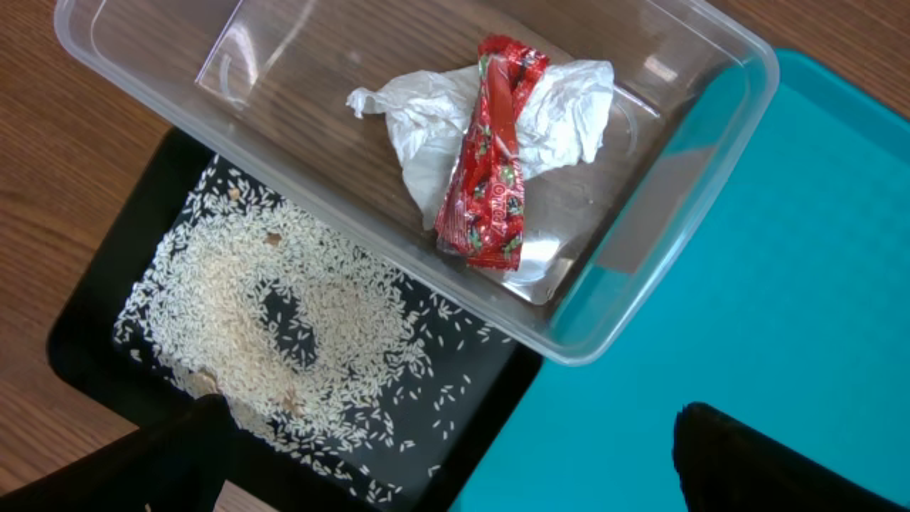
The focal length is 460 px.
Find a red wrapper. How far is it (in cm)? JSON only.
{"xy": [481, 212], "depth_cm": 26.7}
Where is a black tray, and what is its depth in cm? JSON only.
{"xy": [134, 393], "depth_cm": 31.2}
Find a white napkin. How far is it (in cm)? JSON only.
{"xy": [424, 101], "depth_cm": 26.0}
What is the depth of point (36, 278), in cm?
32.0
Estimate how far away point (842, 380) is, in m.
0.32
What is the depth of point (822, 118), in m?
0.32
